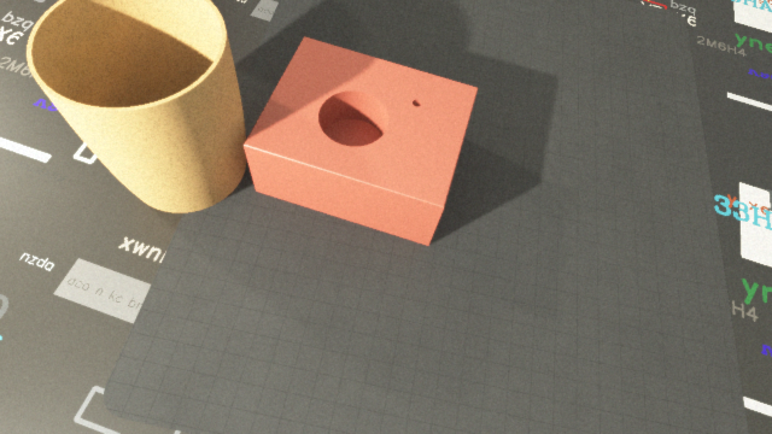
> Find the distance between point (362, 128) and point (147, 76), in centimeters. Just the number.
12.3
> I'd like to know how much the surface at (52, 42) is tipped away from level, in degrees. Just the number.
90
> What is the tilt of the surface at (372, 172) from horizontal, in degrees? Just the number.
0
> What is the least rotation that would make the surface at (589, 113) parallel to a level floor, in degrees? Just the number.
0
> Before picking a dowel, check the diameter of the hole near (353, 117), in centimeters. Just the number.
3.8
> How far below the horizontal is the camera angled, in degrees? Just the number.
62
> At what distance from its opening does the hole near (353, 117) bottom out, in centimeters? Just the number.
2.4
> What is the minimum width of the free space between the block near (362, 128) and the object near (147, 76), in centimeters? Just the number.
0.6
